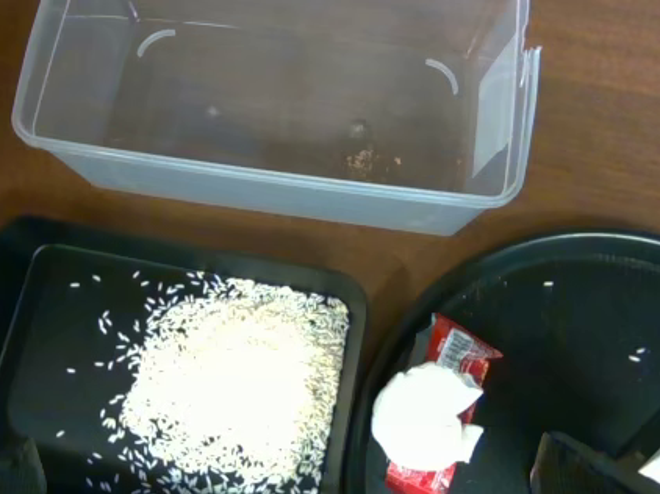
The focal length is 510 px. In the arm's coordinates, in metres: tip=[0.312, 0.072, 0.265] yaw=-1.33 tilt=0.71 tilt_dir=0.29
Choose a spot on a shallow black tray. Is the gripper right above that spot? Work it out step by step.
Shallow black tray: at (11, 397)
Spot straight below the gripper: (306, 426)
Offset right in the picture ≈ -0.217 m
Offset up in the picture ≈ 0.018 m
Picture right, in the arm's axes = (cos(yaw), sin(yaw)) = (cos(-1.33), sin(-1.33)) = (0.238, -0.971)
Picture up, in the arm's axes = (-sin(yaw), cos(yaw)) = (0.971, 0.238)
Move = offset right × picture right + offset up × picture up = -0.217 × (0.238, -0.971) + 0.018 × (0.971, 0.238) = (-0.034, 0.215) m
Target = tip + move = (0.312, 0.072) + (-0.034, 0.215) = (0.278, 0.287) m
Distance to move = √((-0.034)² + 0.215²) = 0.218 m
Lined up (within 0.02 m)? 0.218 ≥ 0.02, so no
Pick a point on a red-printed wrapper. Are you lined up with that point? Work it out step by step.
Red-printed wrapper: at (459, 352)
Spot straight below the gripper: (306, 426)
Offset right in the picture ≈ 0.105 m
Offset up in the picture ≈ 0.049 m
Picture right, in the arm's axes = (cos(yaw), sin(yaw)) = (cos(-1.33), sin(-1.33)) = (0.238, -0.971)
Picture up, in the arm's axes = (-sin(yaw), cos(yaw)) = (0.971, 0.238)
Move = offset right × picture right + offset up × picture up = 0.105 × (0.238, -0.971) + 0.049 × (0.971, 0.238) = (0.073, -0.090) m
Target = tip + move = (0.312, 0.072) + (0.073, -0.090) = (0.385, -0.018) m
Distance to move = √(0.073² + (-0.090)²) = 0.116 m
Lined up (within 0.02 m)? 0.116 ≥ 0.02, so no
